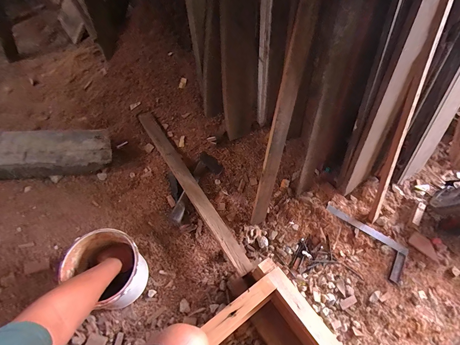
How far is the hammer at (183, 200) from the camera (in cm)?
91.0
